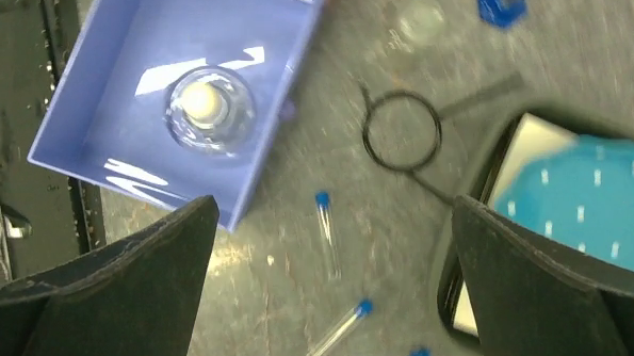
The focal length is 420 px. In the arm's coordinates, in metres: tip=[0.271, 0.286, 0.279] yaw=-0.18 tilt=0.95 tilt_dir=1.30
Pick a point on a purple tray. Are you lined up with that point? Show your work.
Purple tray: at (188, 0)
Where the gripper would land if lowered straight down: (304, 193)
Error right in the image ≈ -0.114 m
Error up in the image ≈ 0.190 m
Image right, in the arm's axes = (cos(yaw), sin(yaw)) = (cos(-0.18), sin(-0.18)) = (0.984, -0.179)
Image up, in the arm's axes = (-sin(yaw), cos(yaw)) = (0.179, 0.984)
Move = error right * image right + error up * image up = -0.114 * (0.984, -0.179) + 0.190 * (0.179, 0.984) = (-0.078, 0.207) m
New position = tip + move = (0.271, 0.286) + (-0.078, 0.207) = (0.193, 0.493) m
Distance to move = sqrt((-0.078)^2 + 0.207^2) = 0.221 m
Lined up (within 0.02 m)? 0.221 >= 0.02, so no
